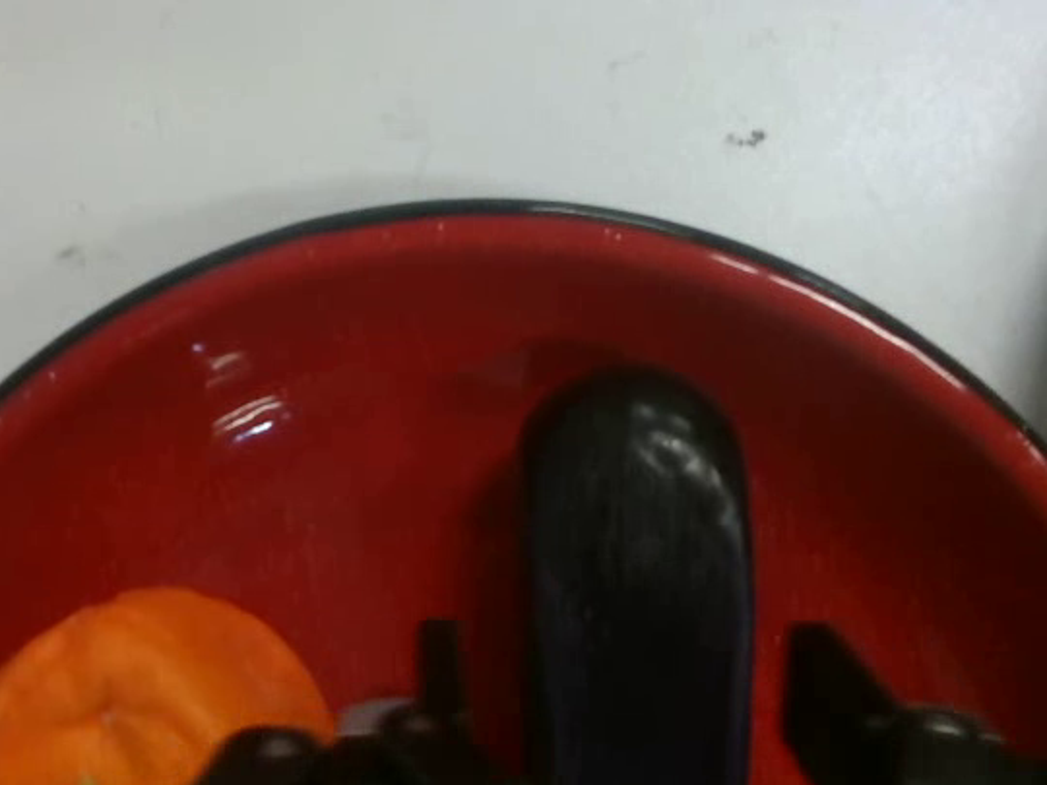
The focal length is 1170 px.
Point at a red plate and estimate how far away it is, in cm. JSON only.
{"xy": [291, 369], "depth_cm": 22.3}
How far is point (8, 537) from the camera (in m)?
0.215
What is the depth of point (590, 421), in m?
0.192
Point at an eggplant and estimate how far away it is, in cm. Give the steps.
Position in the image: (638, 485)
Opposite edges: (530, 612), (753, 612)
Span in the image = 753 - 530 = 223 px
Actual span ~ 3.5 cm
Depth = focal length * actual span / span in the image = 1170 * 3.5 / 223 = 18.4 cm
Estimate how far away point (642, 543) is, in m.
0.186
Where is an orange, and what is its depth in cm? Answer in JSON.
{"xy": [126, 727], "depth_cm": 18.0}
